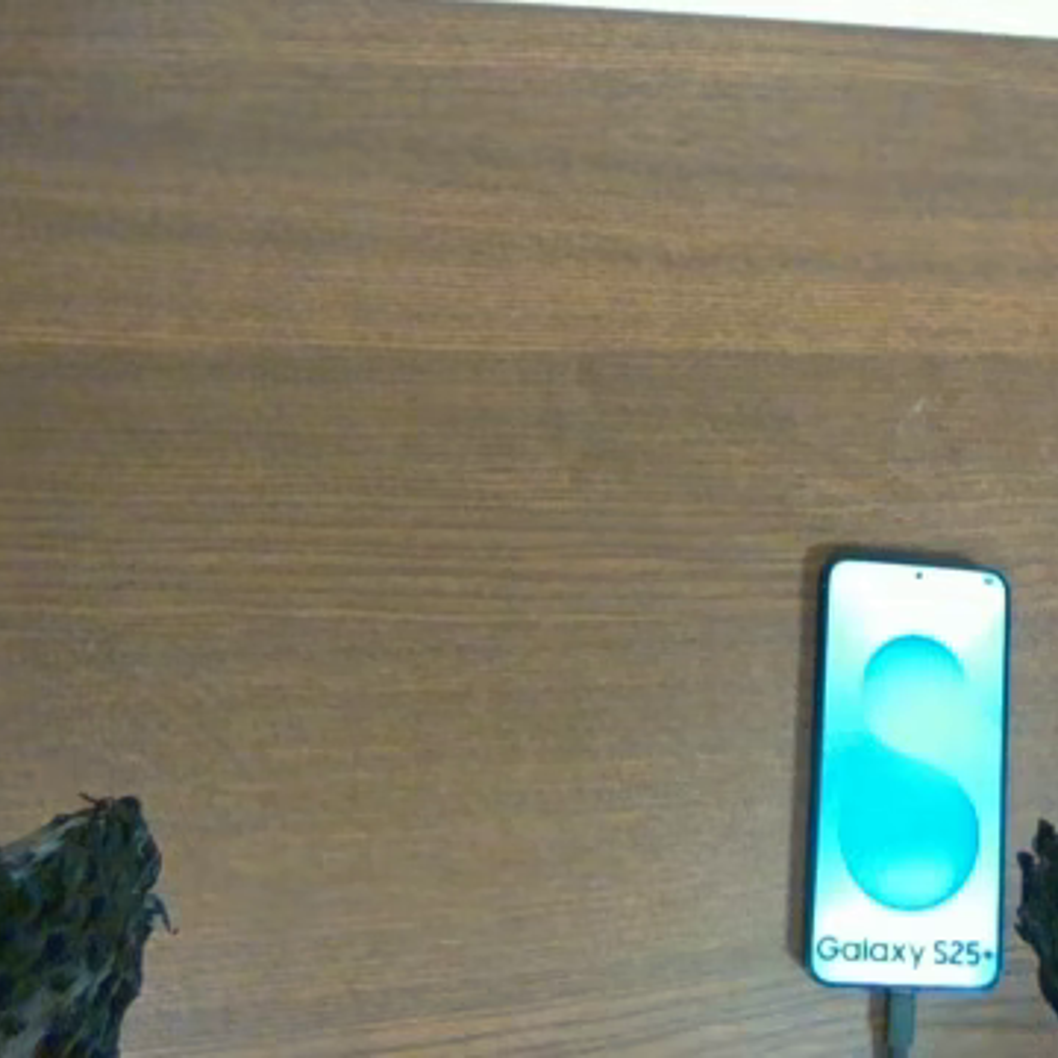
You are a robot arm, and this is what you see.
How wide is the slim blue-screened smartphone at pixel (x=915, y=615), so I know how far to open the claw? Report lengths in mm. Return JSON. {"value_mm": 75}
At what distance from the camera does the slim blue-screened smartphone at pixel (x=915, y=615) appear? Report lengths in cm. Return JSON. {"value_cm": 37.0}
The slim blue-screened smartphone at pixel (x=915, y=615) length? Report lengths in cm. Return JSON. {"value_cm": 15.9}
